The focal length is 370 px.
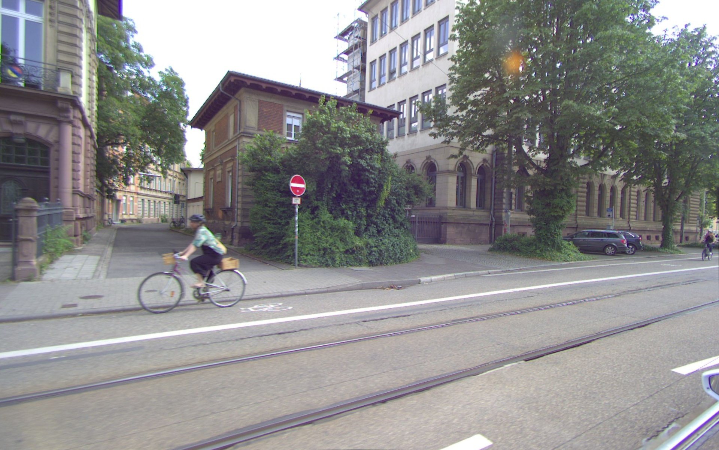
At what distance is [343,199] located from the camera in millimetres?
13143

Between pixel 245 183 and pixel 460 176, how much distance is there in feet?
52.2

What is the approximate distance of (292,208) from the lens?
42.3ft

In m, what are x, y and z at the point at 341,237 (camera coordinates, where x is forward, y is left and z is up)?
(12.39, 0.70, -0.32)

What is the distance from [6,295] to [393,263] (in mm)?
9895

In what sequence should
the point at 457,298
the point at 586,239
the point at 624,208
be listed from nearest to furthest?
the point at 457,298, the point at 586,239, the point at 624,208

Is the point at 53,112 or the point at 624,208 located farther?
the point at 624,208

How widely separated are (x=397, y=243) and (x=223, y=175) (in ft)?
35.3

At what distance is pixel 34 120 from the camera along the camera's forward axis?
1222cm

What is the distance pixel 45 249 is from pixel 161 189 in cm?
5257

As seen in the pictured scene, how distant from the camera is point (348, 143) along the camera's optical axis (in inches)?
508

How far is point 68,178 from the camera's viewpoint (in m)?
12.8

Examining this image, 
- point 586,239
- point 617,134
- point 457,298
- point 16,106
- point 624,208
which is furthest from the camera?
point 624,208

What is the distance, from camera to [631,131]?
1722 centimetres

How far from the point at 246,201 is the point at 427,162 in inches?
545

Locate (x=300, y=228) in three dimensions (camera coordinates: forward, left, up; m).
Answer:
(12.02, 2.03, -0.03)

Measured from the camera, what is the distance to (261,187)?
1365cm

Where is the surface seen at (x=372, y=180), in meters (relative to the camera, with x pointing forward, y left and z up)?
(13.47, -0.37, 1.64)

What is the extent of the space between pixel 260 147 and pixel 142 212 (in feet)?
143

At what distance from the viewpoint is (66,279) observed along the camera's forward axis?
27.0ft

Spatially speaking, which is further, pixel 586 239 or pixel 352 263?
pixel 586 239

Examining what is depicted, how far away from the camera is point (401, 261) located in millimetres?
13797
